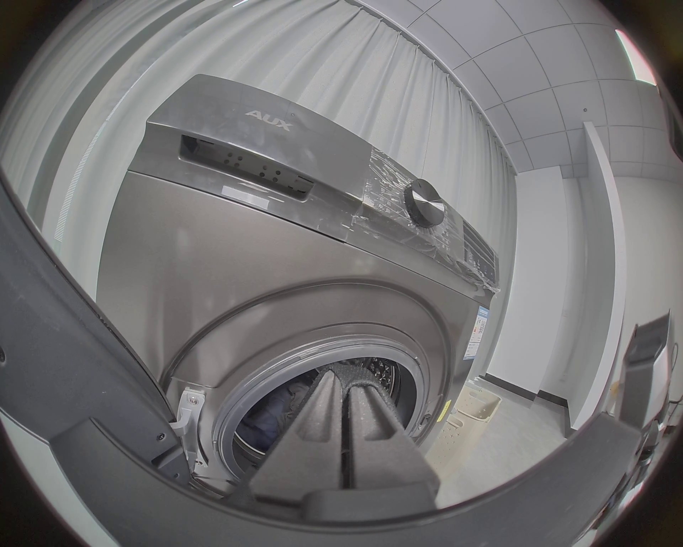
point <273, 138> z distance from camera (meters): 0.129
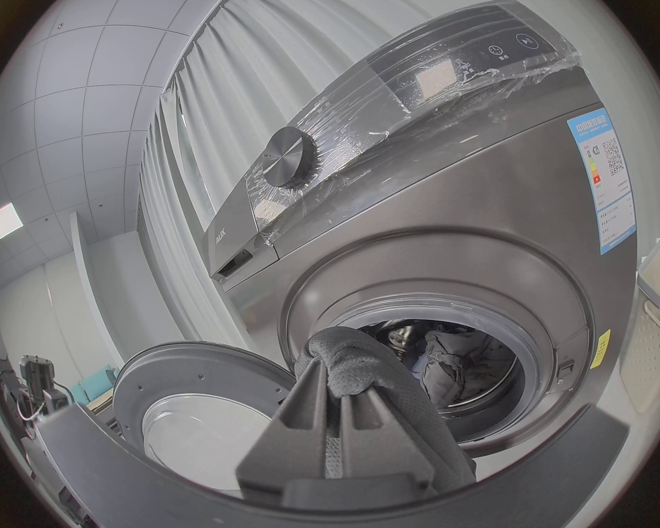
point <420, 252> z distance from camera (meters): 0.151
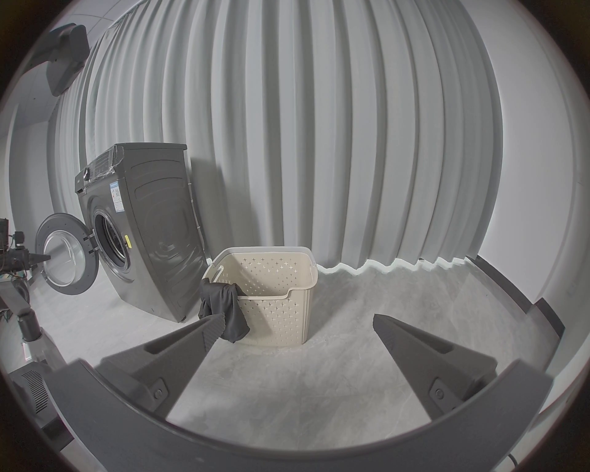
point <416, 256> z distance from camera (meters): 1.003
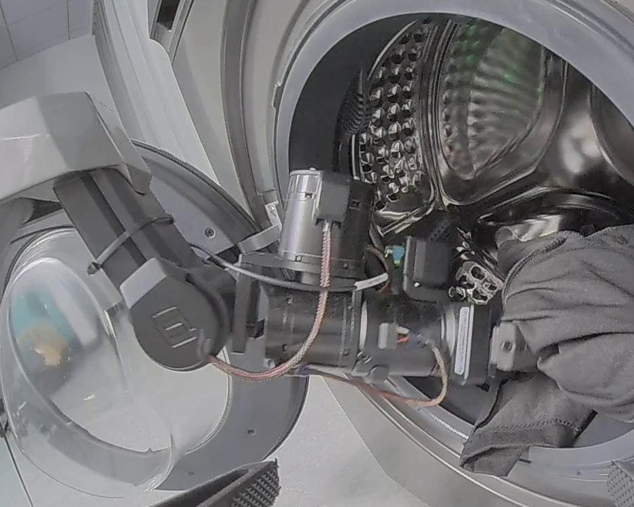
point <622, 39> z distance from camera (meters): 0.067
